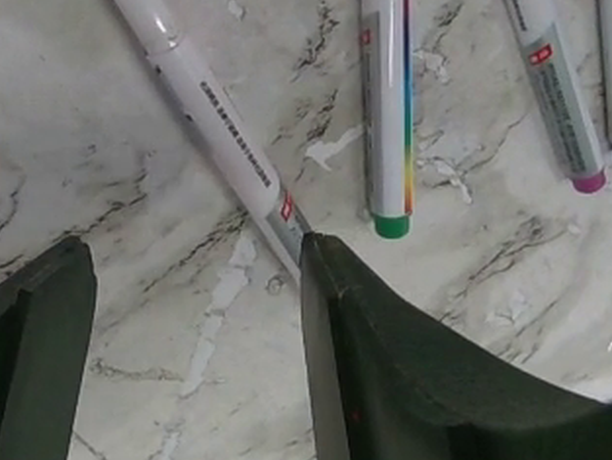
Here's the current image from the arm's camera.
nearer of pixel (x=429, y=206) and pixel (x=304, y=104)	pixel (x=304, y=104)
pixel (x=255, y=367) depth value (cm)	21.4
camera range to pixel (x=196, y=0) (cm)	15.4
